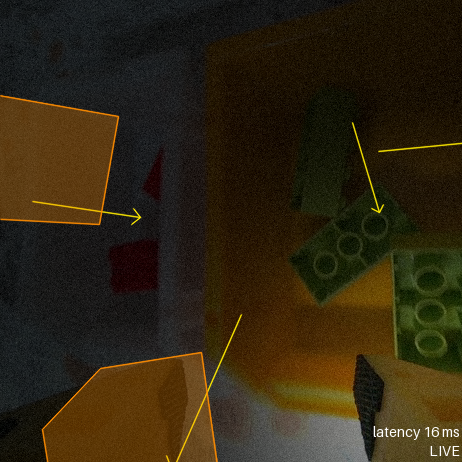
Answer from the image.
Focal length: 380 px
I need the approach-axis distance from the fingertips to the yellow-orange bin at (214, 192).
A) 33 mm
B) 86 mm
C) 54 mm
B) 86 mm
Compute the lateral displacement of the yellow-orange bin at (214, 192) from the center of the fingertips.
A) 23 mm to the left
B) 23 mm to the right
A) 23 mm to the left
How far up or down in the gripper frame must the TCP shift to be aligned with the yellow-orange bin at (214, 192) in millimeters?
18 mm up
